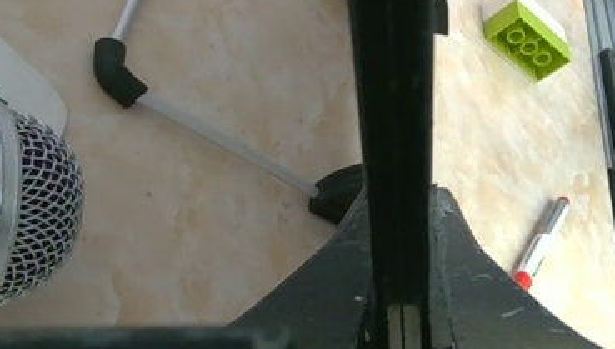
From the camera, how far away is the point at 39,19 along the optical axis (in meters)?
0.257

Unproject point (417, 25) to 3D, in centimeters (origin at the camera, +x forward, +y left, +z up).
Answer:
(5.9, -0.9, 1.2)

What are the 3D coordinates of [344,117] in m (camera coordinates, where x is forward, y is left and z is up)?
(0.348, -0.018, 0.028)

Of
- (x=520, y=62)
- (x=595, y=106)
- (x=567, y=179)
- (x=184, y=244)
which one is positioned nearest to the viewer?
(x=184, y=244)

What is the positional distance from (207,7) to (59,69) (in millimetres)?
85

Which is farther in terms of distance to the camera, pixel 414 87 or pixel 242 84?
pixel 242 84

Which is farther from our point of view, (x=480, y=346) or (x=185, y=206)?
(x=185, y=206)

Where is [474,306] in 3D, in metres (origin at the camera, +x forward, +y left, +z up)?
(0.089, -0.021, -0.016)

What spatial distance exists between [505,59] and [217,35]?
274 mm

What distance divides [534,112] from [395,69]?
0.470 metres

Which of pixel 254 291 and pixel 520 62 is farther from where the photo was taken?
pixel 520 62

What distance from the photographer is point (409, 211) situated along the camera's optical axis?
0.075 meters

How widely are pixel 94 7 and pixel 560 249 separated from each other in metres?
0.304

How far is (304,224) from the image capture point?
0.975 feet

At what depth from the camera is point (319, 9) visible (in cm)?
37.6

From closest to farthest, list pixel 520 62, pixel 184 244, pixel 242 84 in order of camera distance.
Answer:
pixel 184 244
pixel 242 84
pixel 520 62

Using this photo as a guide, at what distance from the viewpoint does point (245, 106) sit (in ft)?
1.005

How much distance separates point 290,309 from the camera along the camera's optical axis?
89 mm

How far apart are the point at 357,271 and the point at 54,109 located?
170 mm

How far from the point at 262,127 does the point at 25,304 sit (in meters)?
0.123

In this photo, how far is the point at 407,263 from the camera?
8.0 cm

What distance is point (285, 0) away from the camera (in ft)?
1.178

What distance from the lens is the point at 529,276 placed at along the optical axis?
37.9cm
